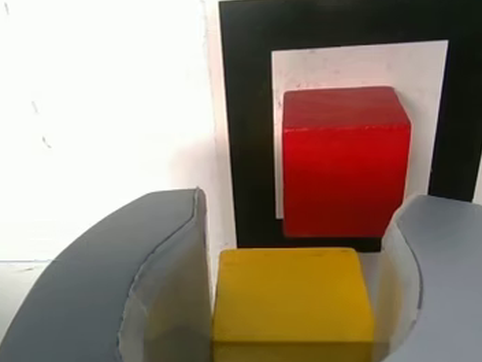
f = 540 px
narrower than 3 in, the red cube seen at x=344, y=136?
Yes.
